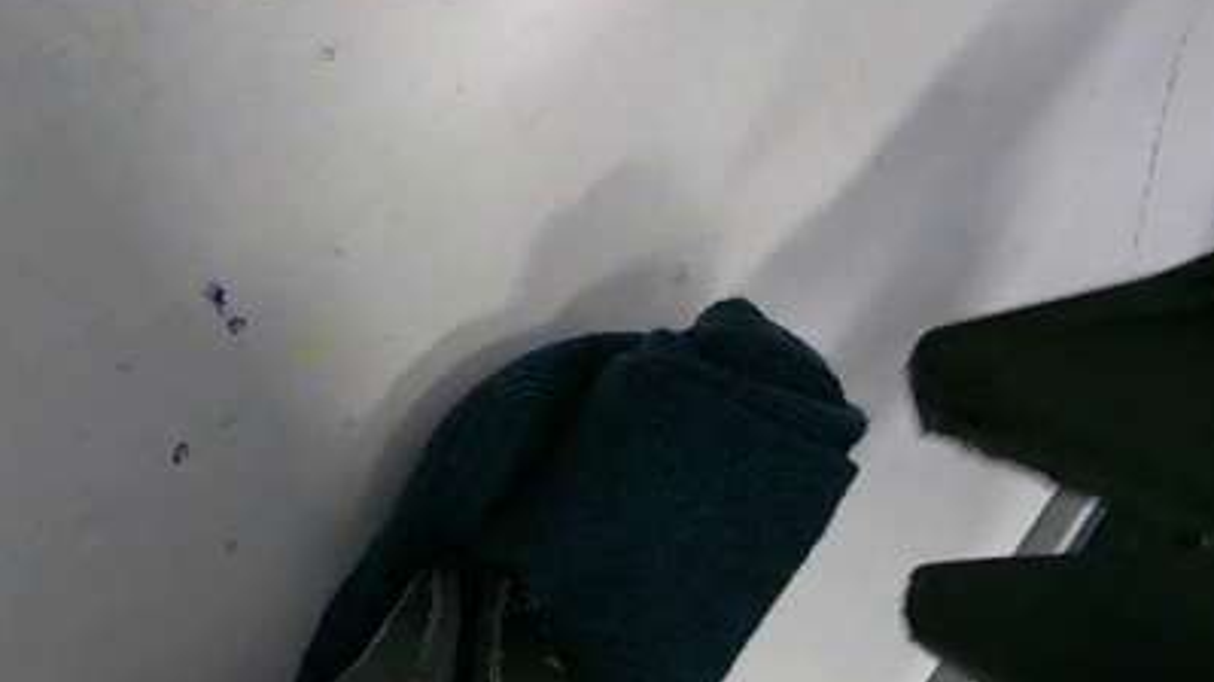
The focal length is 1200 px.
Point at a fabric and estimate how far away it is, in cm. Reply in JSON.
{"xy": [655, 479], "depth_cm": 14.3}
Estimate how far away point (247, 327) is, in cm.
12.9
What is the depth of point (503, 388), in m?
0.15
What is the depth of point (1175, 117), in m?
0.29
